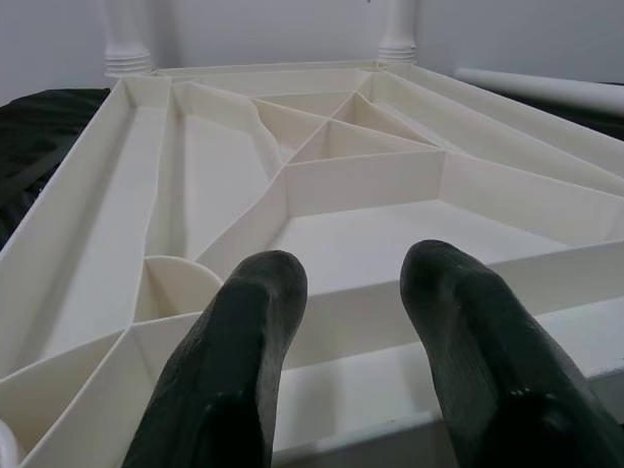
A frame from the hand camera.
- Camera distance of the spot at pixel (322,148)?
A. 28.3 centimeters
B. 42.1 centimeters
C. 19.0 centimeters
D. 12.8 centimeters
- A
